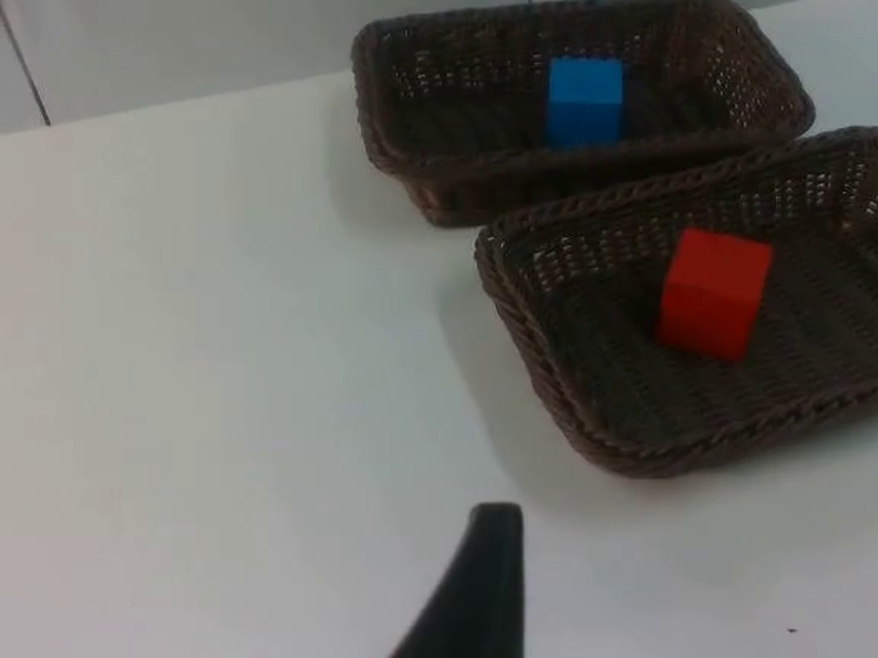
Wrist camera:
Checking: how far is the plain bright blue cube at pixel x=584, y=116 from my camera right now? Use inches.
24.5 inches
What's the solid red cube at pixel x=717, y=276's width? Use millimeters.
50 millimeters
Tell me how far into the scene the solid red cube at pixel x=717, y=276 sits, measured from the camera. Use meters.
0.505 meters
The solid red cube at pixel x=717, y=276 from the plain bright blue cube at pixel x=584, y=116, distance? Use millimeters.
173 millimeters
